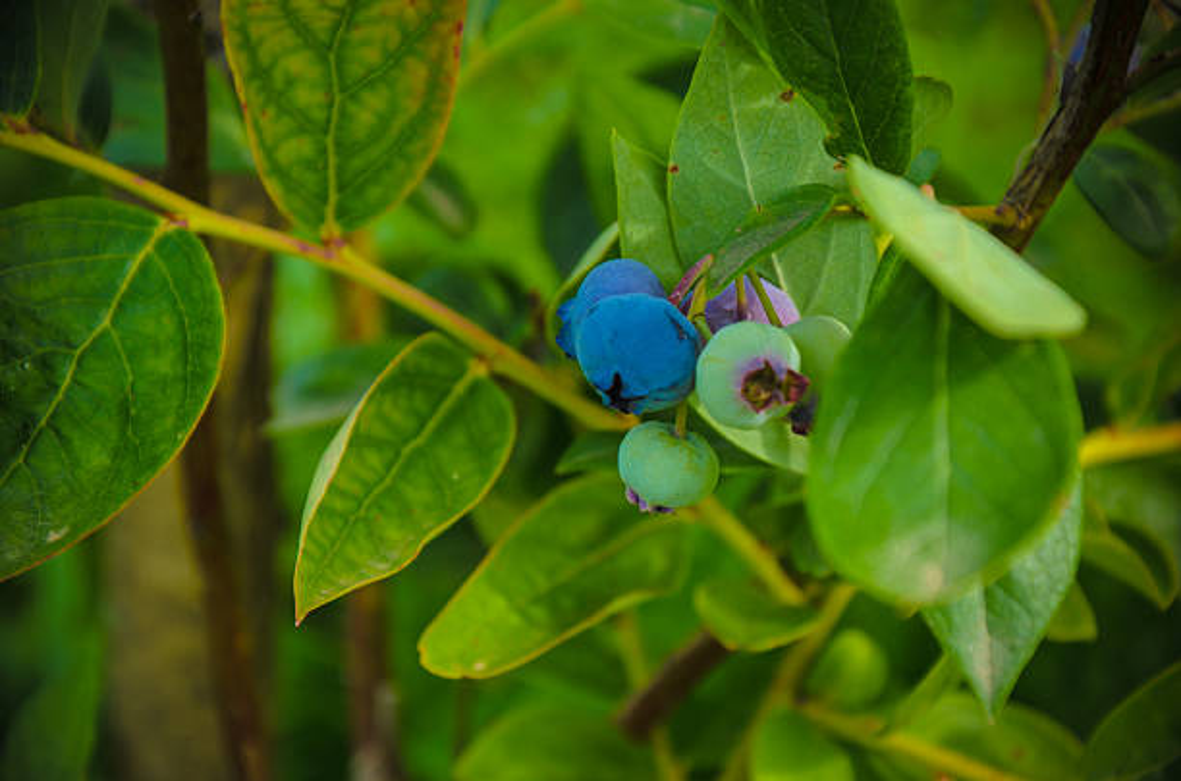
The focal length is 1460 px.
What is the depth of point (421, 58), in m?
0.170
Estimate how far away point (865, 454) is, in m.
0.136
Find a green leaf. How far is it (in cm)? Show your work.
Location: (936, 448)
Edge pixels: (898, 598), (971, 324)
Span in pixels = sqrt((971 - 898)^2 + (598 - 324)^2) = 284 px
Actual span: about 2.6 cm
Distance from the camera = focal length * actual span / span in pixels = 1460 * 2.6 / 284 = 13.4 cm
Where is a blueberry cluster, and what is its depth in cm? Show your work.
Location: (686, 361)
Edge pixels: (566, 353), (824, 373)
Span in pixels = sqrt((824 - 566)^2 + (373 - 353)^2) = 259 px
Actual span: about 2.7 cm
Distance from the camera = focal length * actual span / span in pixels = 1460 * 2.7 / 259 = 15.2 cm
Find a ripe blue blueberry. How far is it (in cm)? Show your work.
Location: (637, 351)
Edge pixels: (589, 309), (684, 396)
Span in pixels = sqrt((684 - 589)^2 + (396 - 309)^2) = 129 px
Actual span: about 1.3 cm
Distance from the camera = focal length * actual span / span in pixels = 1460 * 1.3 / 129 = 14.7 cm
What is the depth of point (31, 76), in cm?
17.9
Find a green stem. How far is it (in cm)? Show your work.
Location: (749, 550)
Edge pixels: (703, 500), (801, 604)
Span in pixels = sqrt((801 - 703)^2 + (604 - 500)^2) = 143 px
Actual span: about 2.1 cm
Distance from the camera = focal length * actual span / span in pixels = 1460 * 2.1 / 143 = 21.4 cm
